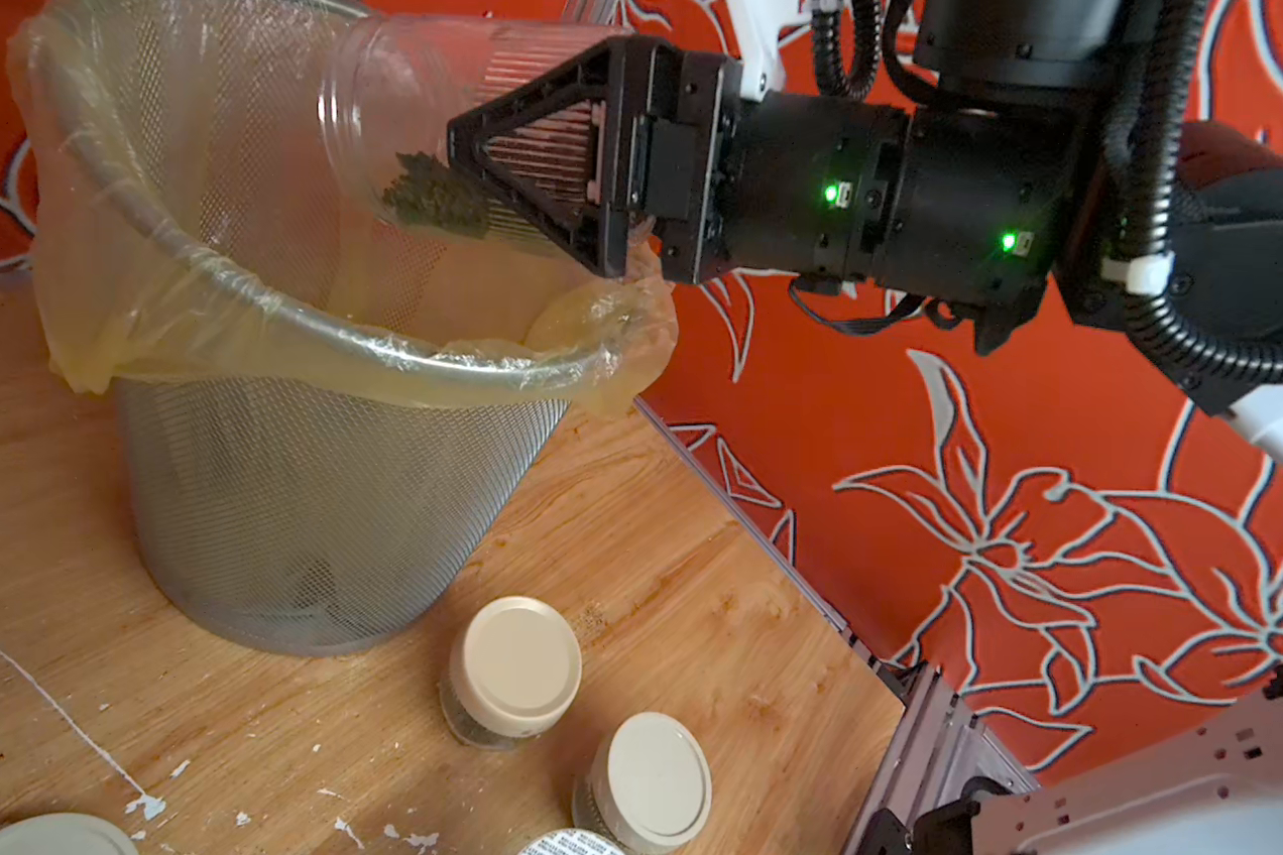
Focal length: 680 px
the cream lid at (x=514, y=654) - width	0.079m
